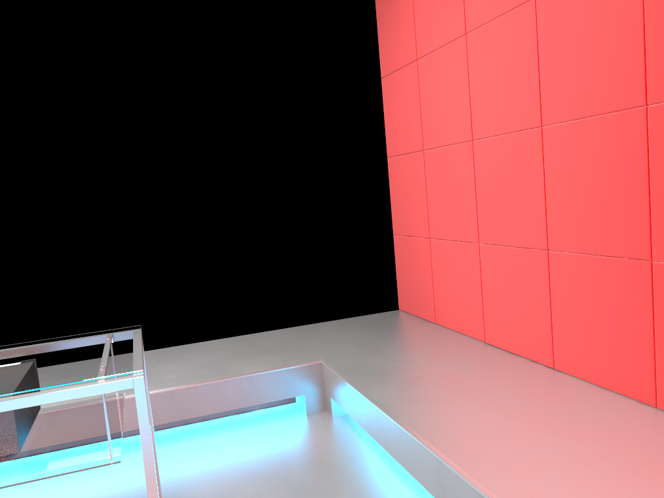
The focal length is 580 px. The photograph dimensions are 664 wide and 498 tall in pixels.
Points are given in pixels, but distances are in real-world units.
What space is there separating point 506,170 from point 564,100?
1.48 feet

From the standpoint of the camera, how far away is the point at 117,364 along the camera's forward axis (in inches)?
55.7

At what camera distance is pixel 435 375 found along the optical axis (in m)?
2.45

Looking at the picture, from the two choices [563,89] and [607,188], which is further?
[563,89]

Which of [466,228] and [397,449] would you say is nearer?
[397,449]

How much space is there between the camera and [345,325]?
3509 millimetres

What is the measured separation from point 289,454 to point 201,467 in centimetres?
36

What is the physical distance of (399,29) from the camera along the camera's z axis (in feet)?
11.0

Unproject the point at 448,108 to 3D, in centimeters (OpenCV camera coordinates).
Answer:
(60, -72, 295)

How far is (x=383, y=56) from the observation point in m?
3.59

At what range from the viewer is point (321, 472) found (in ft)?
7.25

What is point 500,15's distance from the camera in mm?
2468

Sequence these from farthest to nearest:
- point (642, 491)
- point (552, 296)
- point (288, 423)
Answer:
point (288, 423)
point (552, 296)
point (642, 491)

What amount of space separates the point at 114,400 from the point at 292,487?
74 cm

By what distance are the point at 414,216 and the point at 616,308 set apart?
5.09ft

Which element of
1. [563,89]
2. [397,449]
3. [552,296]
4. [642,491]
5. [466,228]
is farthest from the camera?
[466,228]

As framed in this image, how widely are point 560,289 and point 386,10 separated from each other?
6.81ft

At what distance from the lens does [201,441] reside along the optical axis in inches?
102

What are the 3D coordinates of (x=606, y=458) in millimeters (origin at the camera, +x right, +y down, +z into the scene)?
(776, 593, 1626)

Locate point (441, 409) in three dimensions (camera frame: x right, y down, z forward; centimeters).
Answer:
(40, 58, 208)

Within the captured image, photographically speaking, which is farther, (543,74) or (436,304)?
(436,304)

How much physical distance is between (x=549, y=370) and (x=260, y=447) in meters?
1.27

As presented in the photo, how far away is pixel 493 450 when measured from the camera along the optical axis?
68.3 inches
